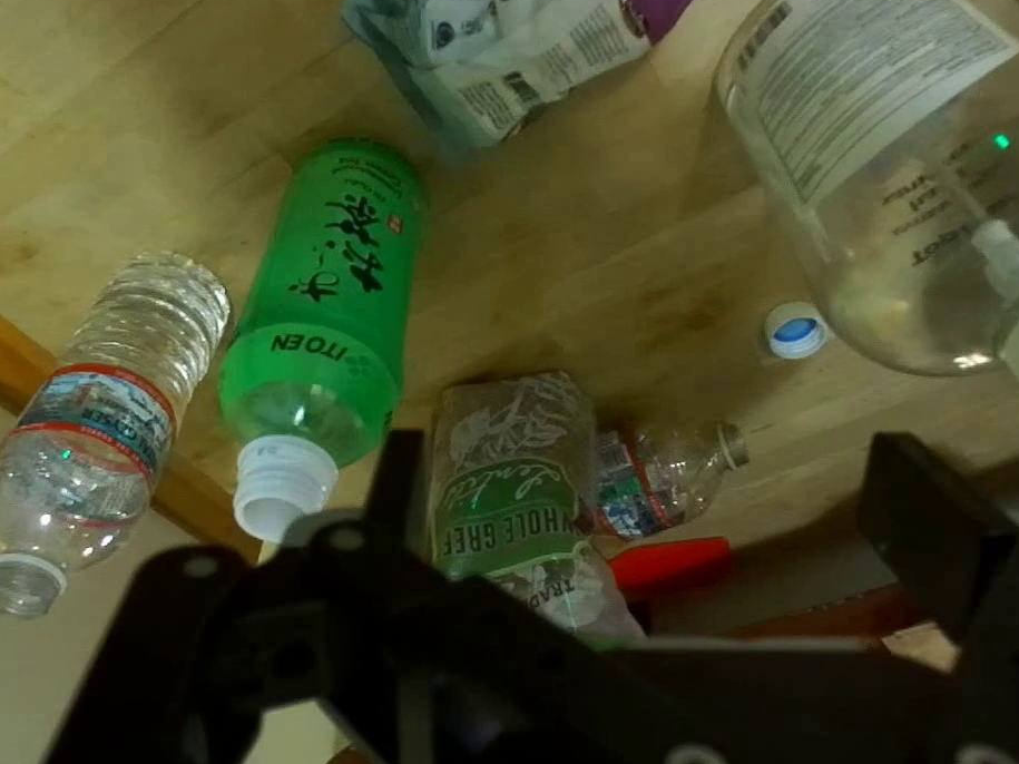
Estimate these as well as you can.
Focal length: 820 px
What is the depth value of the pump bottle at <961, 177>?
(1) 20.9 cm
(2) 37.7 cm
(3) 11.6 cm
(1)
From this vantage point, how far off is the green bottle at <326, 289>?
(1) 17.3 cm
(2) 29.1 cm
(2)
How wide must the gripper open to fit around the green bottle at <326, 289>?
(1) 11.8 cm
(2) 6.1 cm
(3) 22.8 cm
(2)
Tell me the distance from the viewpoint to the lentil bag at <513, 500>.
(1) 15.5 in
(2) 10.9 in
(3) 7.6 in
(1)
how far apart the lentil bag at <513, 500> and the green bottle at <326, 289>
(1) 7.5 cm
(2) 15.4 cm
(2)
